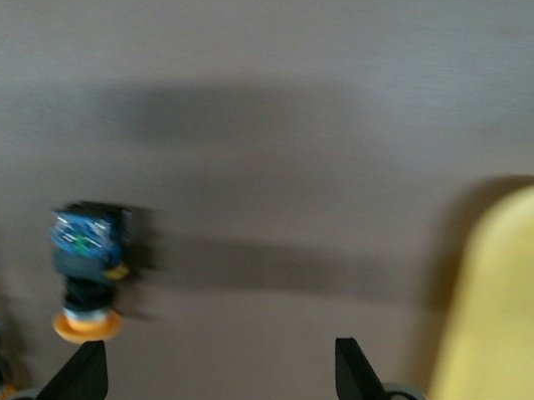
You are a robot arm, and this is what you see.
Work out how far the gripper fingertips are from the yellow tray at column 517, row 314. In cm, please.
Answer:
~17.0 cm.
Break down the path from the hand to the yellow button at column 89, row 273 into its three gripper-frame parts. In cm, please.
Answer:
8.1 cm left; 1.2 cm up; 6.5 cm forward.
